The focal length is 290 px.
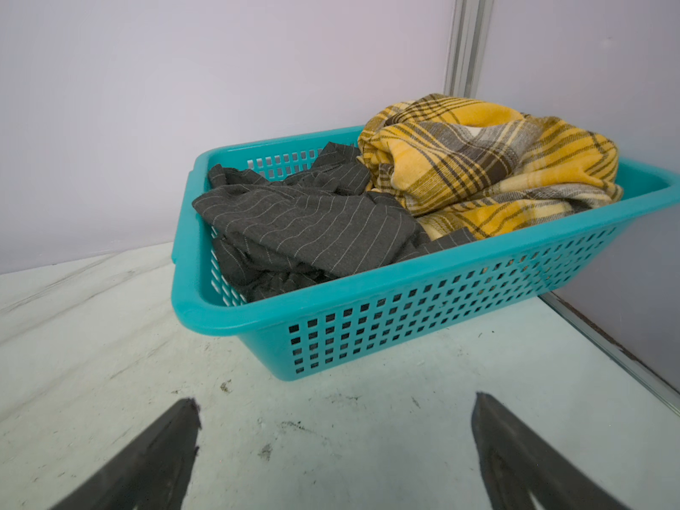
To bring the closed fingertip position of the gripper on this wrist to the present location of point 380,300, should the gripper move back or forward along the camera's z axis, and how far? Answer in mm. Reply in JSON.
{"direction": "forward", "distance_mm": 83}

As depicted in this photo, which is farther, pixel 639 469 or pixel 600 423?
pixel 600 423

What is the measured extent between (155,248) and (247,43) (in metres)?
0.260

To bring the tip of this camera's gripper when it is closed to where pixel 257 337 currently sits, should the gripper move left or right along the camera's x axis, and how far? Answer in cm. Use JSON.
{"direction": "left", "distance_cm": 4.1}

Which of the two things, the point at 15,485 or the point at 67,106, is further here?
the point at 67,106

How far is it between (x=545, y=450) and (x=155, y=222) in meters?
0.450

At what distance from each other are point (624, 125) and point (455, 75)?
0.212m

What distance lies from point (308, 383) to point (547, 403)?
0.167 metres

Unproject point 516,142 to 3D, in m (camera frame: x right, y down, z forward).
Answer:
(0.153, -0.092, 0.252)

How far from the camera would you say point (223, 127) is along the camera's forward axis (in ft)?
1.173

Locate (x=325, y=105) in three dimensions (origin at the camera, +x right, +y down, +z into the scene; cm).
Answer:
(-2.0, -18.9, 38.2)

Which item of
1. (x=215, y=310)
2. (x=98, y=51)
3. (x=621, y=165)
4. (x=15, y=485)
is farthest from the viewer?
(x=98, y=51)

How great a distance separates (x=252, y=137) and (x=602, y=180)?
0.364 meters

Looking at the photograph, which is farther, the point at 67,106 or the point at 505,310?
the point at 67,106

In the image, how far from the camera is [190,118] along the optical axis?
341 millimetres

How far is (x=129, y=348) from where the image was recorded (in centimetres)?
24.3

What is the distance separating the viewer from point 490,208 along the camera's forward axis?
0.240m

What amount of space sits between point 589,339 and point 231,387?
292 millimetres

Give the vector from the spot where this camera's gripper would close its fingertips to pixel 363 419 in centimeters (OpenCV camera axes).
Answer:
(2.0, 5.6, 10.2)

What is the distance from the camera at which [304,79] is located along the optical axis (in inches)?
14.12

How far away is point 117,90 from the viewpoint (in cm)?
30.5

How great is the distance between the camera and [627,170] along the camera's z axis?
235 millimetres

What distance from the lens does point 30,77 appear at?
27.8cm

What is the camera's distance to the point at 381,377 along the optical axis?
22.0 centimetres

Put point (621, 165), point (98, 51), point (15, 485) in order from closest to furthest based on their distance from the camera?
point (15, 485)
point (621, 165)
point (98, 51)

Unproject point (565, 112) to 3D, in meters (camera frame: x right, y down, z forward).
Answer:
(0.225, -0.134, 0.291)

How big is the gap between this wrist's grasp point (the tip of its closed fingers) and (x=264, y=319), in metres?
0.051
